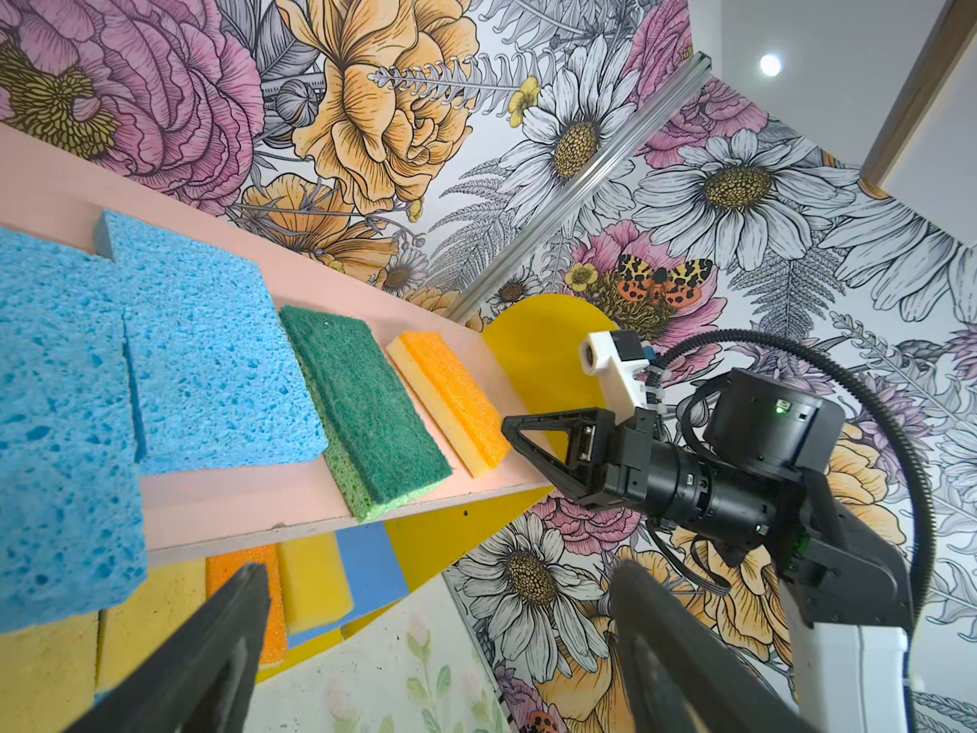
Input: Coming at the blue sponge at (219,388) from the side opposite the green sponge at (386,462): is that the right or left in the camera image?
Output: Left.
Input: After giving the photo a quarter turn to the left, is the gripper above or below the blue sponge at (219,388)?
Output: Above.
